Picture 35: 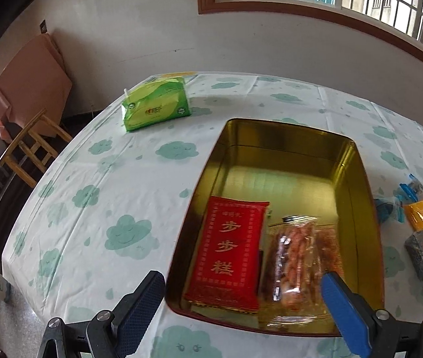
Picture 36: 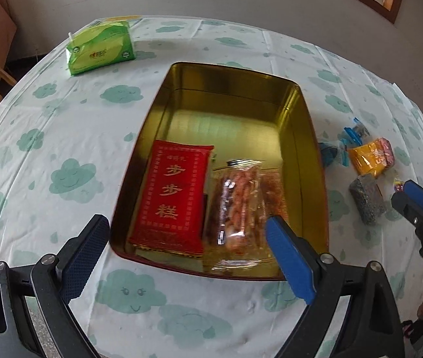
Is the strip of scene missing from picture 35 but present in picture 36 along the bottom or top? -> Bottom.
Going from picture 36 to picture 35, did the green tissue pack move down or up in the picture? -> Down.
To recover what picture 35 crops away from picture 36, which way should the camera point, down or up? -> Down.
